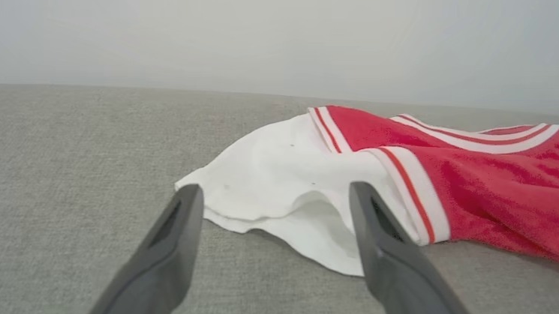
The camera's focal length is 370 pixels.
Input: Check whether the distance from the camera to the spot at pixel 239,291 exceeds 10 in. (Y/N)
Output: N.
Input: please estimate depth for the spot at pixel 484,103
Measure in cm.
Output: 60.4 cm.
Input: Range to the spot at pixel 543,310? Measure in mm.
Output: 189 mm.
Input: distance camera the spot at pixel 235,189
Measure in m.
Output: 0.230 m.
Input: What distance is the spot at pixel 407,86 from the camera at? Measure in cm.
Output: 56.4 cm.
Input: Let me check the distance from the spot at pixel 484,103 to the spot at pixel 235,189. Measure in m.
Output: 0.535 m.
